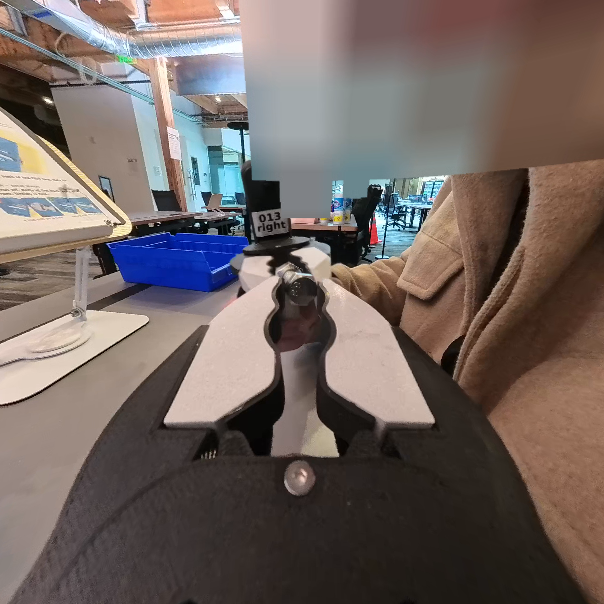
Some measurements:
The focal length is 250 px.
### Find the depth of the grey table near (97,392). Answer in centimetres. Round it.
Somewhere near 31 centimetres.

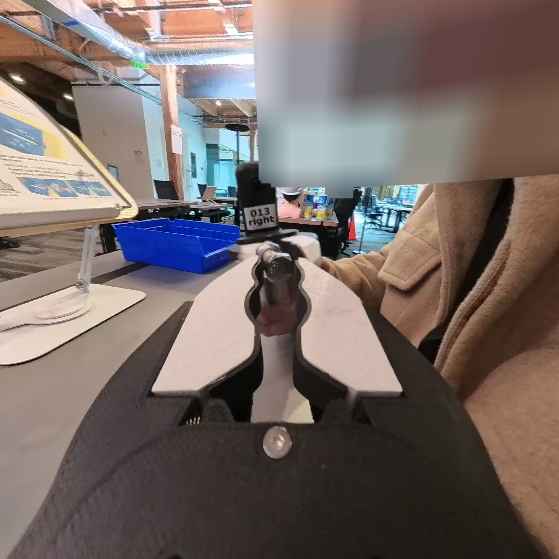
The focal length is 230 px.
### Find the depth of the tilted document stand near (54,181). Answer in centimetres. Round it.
Somewhere near 37 centimetres.

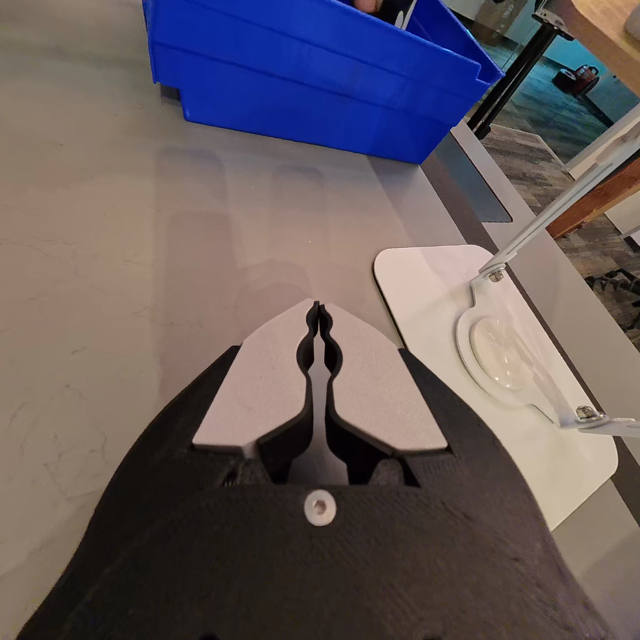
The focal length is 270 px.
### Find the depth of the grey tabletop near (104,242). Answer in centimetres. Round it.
Somewhere near 16 centimetres.

